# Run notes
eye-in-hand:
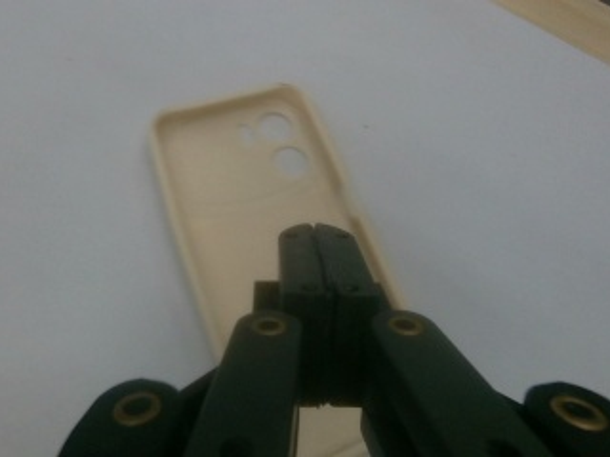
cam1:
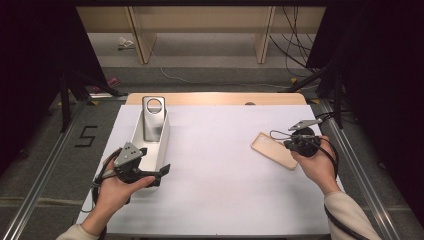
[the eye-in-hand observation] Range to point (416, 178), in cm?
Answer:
about 21.9 cm
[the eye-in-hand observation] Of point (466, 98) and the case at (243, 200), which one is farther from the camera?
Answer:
point (466, 98)
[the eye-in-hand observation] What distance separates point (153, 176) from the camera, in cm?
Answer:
about 19.3 cm
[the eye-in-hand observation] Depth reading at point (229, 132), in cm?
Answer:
about 20.7 cm
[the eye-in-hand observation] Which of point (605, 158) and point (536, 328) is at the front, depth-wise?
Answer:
point (536, 328)
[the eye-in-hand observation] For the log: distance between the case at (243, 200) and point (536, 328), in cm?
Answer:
about 14.9 cm
